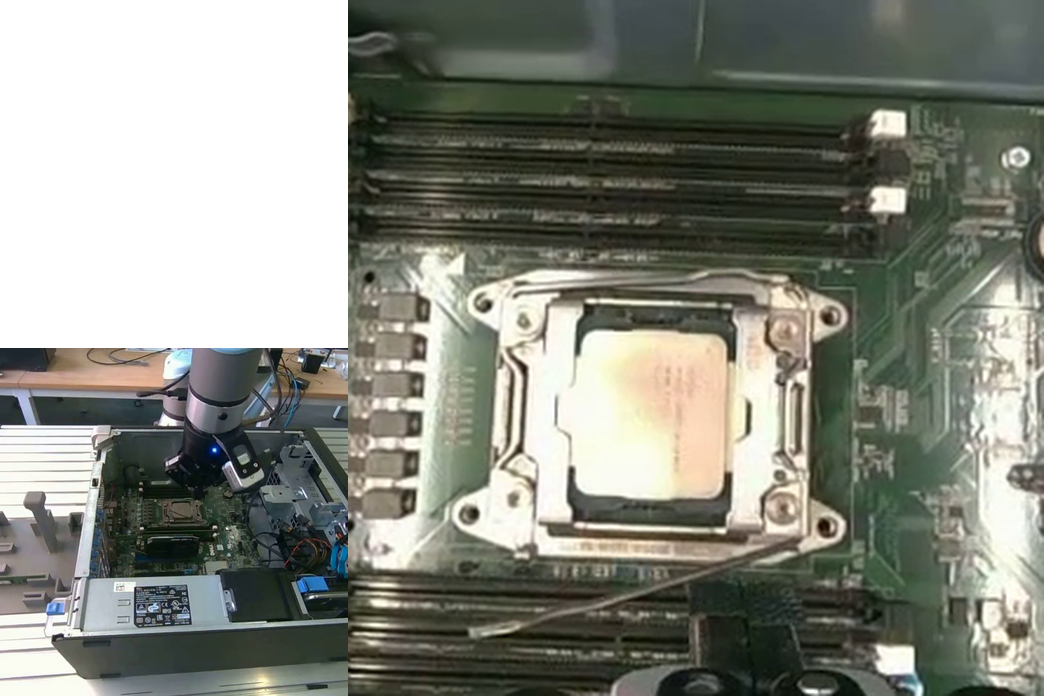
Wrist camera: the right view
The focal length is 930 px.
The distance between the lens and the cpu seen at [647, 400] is 0.246 metres.
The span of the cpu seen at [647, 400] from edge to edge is 0.045 metres.
